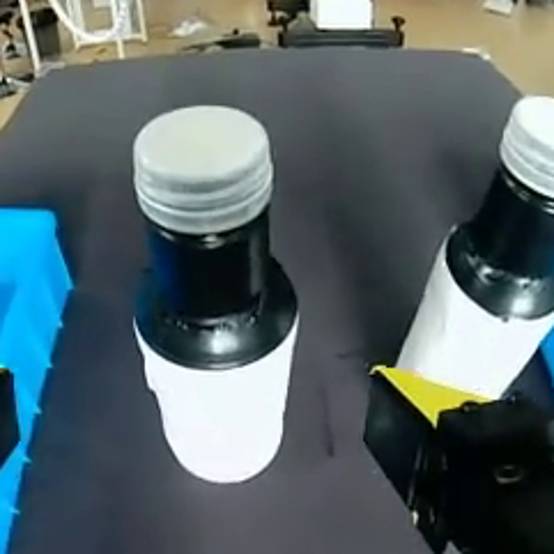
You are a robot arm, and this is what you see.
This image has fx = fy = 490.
Q: gripper aperture needed for the cap located at (201, 157)? Answer in m.
A: I'd estimate 0.037 meters.
Q: please estimate depth for the cap located at (201, 157)
Answer in m.
A: 0.129 meters.
